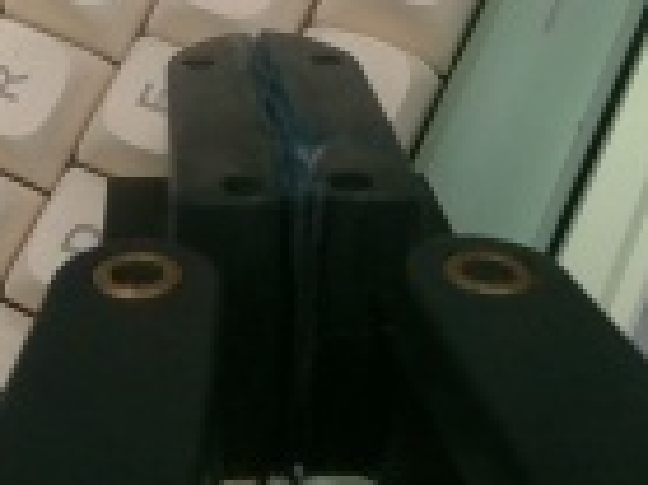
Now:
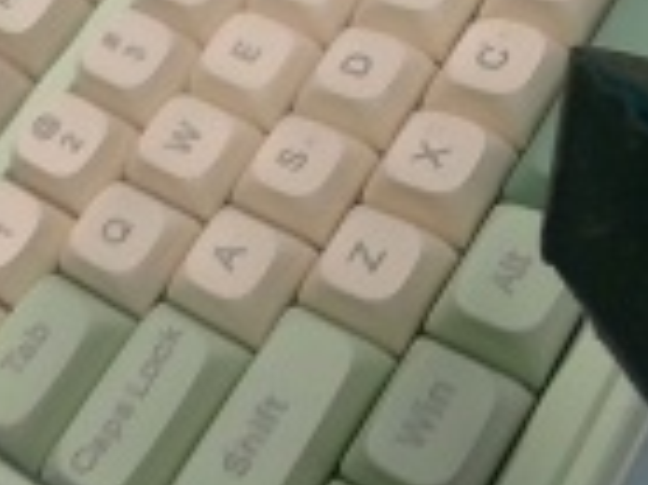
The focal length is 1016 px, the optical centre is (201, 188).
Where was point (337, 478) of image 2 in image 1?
out of view
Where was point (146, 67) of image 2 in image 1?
out of view
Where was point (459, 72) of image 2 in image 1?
hidden
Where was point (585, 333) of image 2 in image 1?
out of view
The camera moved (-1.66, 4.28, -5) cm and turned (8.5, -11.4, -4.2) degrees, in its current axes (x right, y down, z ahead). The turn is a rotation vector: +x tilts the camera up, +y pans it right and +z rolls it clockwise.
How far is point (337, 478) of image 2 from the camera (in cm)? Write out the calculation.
Match in image 1: out of view, so can't triangulate
Depth ≈ 13.8 cm
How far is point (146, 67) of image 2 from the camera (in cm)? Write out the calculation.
Match in image 1: out of view, so can't triangulate
Depth ≈ 17.2 cm
